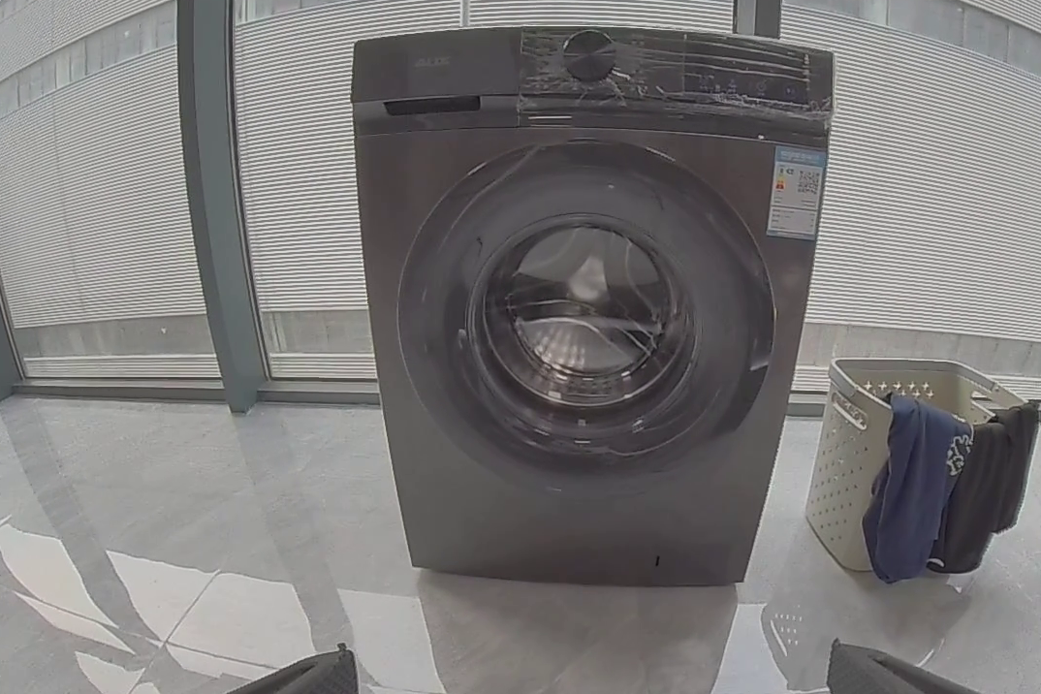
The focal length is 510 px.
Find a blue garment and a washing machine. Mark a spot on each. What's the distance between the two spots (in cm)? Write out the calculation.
Blue garment: pixel (928, 443), depth ≈ 68.8 cm
Washing machine: pixel (592, 210), depth ≈ 58.7 cm
Offset across the image ≈ 60.0 cm
Depth offset = 68.8 − 58.7 = 10.1 cm
Distance = √(offset across the image² + depth offset²) = √(60.0² + 10.1²) = 60.8 cm
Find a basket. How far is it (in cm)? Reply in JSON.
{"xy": [857, 417], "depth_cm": 81.1}
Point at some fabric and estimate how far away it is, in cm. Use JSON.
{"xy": [986, 499], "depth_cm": 75.0}
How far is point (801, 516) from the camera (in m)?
1.05
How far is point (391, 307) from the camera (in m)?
0.65
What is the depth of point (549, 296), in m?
0.64
